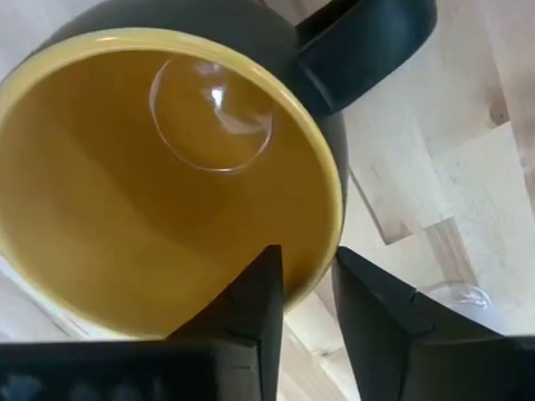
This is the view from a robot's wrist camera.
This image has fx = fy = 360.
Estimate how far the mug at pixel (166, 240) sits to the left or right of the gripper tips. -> Left by 57 mm.
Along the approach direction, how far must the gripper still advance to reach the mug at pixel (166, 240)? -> 36 mm.
